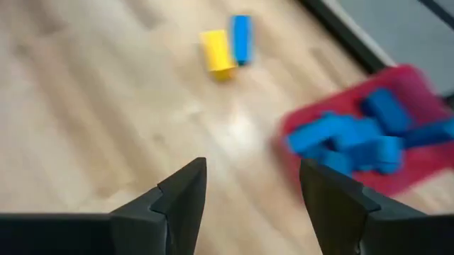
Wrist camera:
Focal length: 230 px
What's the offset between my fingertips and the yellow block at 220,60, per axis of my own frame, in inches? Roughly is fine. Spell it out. left one inch, up one inch, forward nine inches
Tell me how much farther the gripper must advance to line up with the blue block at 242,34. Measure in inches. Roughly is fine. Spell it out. ten inches
